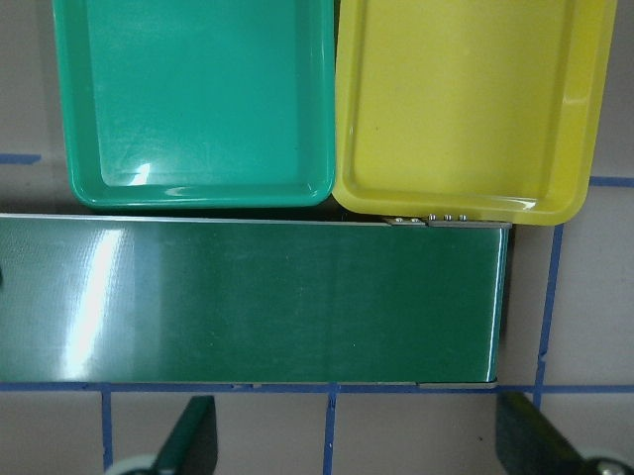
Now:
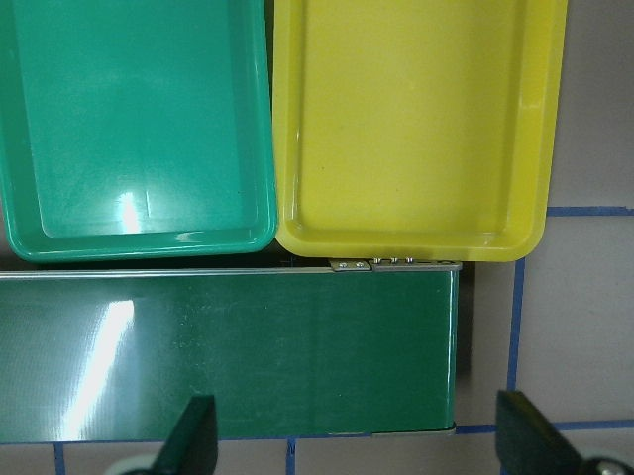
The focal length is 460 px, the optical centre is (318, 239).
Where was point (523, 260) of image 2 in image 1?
[562, 226]
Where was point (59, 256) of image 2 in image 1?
[121, 203]
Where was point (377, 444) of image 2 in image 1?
[414, 400]
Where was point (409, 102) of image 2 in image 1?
[463, 68]
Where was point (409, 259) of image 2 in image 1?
[462, 217]
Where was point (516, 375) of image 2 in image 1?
[549, 338]
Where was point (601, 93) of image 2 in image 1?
out of view
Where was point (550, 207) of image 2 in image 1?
[591, 177]
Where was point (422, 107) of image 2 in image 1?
[475, 73]
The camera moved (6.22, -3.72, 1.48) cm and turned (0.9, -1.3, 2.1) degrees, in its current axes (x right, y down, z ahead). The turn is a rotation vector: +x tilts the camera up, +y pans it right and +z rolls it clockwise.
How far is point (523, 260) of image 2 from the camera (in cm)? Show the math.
In image 1: (562, 226)
Lens distortion: small
Without the rotation = (562, 226) rotated by (-0.9, 1.3, -2.1) degrees = (575, 224)
Parallax in x = 575 - 523 = 52 px
Pixels from centre = 575 - 318 = 257 px
Depth = (focal length · move right - pixels from centre · move ahead) / parallax = (460 · 6.22 - 257 · 1.48) / 52 = (2861.2 - 380.36) / 52 = 2480.84 / 52 = 47.7 cm
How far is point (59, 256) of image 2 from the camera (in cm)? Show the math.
In image 1: (121, 203)
Lens distortion: small
Without the rotation = (121, 203) rotated by (-0.9, 1.3, -2.1) degrees = (132, 218)
Parallax in x = 132 - 59 = 73 px
Pixels from centre = 132 - 318 = -186 px
Depth = (focal length · move right - pixels from centre · move ahead) / parallax = (460 · 6.22 - (-186) · 1.48) / 73 = (2861.2 - (-275.28)) / 73 = 3136.48 / 73 = 43.0 cm
